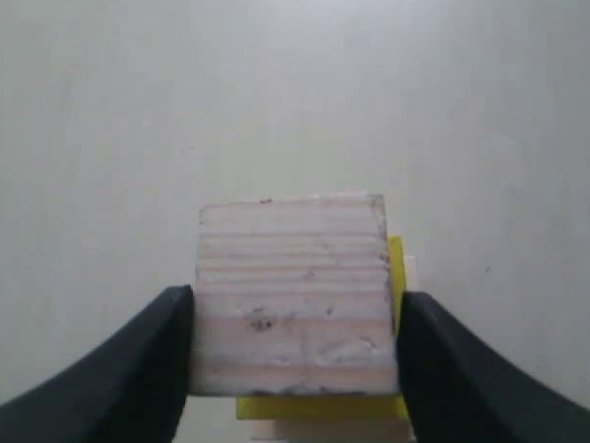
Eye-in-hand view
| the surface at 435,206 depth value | 31 cm |
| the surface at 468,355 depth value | 9 cm |
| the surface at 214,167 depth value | 35 cm |
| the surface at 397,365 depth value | 11 cm |
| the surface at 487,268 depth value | 30 cm |
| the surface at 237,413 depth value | 16 cm |
